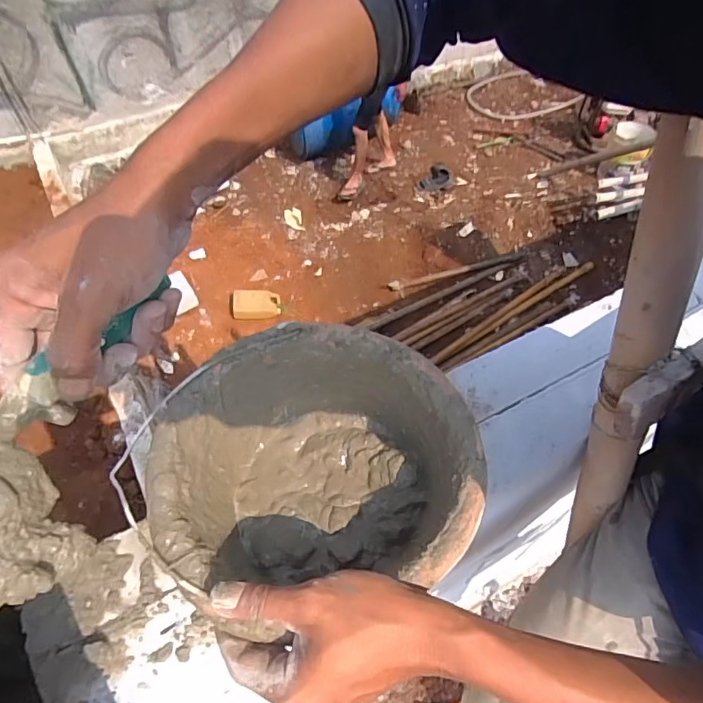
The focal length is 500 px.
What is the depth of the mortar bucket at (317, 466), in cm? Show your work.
Edges: (131, 447), (483, 447)
Physical span ≈ 30.3 cm
Span in the image = 483 − 131 = 352 px
Distance from the camera = focal length × physical span ÷ span in the image = 500 × 30.3 ÷ 352 = 43.0 cm
